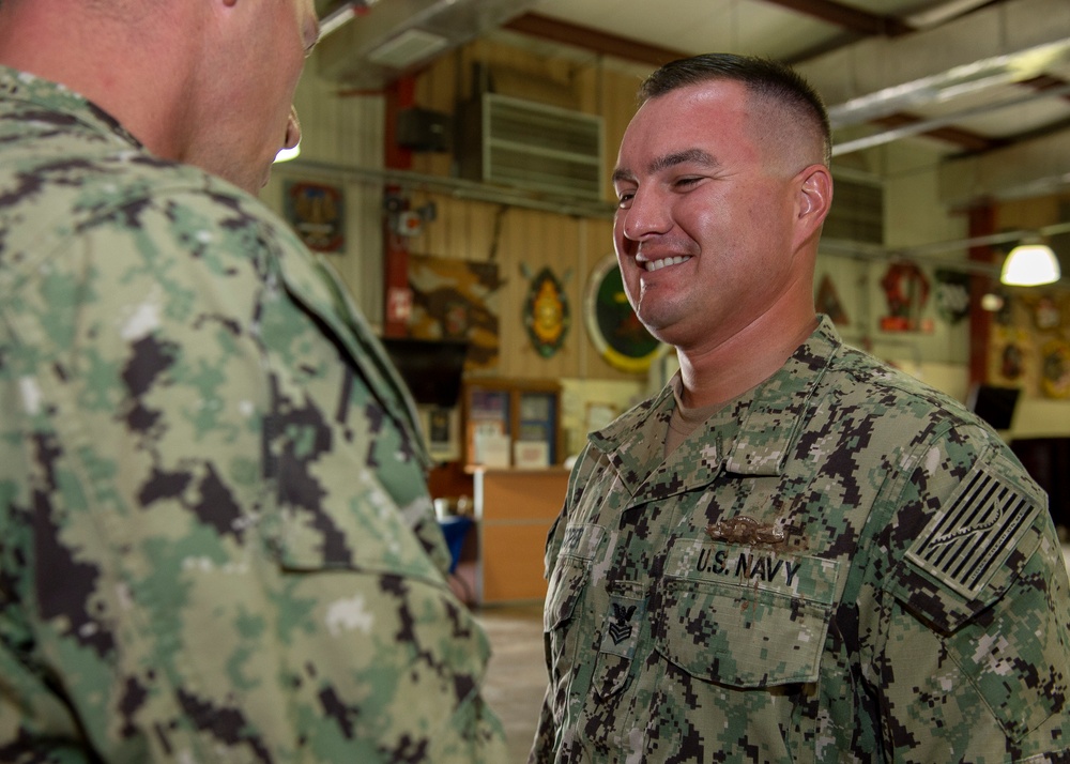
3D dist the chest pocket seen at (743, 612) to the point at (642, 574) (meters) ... 0.10
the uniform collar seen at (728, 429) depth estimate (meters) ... 1.30
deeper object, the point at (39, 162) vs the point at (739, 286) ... point at (739, 286)
